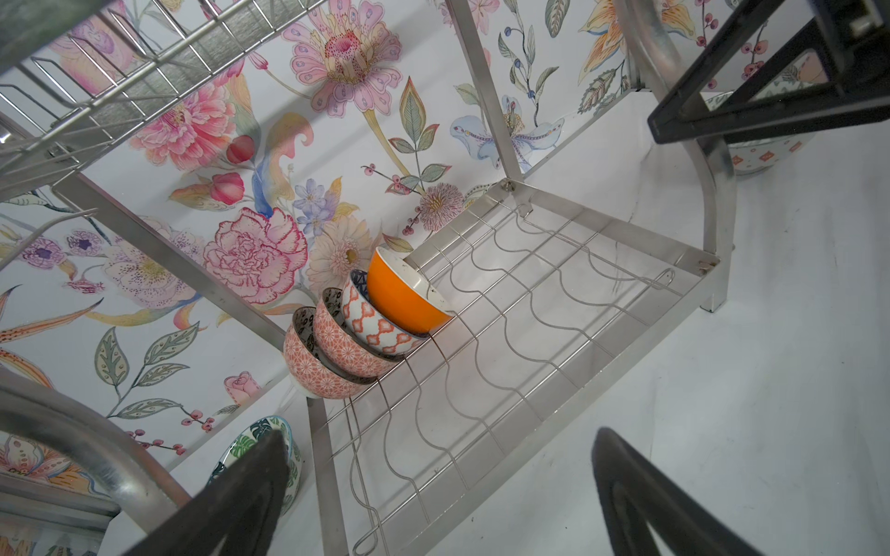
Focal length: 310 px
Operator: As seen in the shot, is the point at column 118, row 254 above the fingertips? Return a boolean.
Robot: true
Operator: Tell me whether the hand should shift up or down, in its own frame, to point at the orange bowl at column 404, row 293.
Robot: down
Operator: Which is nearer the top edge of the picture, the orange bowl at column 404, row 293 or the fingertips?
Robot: the orange bowl at column 404, row 293
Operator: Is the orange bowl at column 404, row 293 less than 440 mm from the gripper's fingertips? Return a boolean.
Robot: true
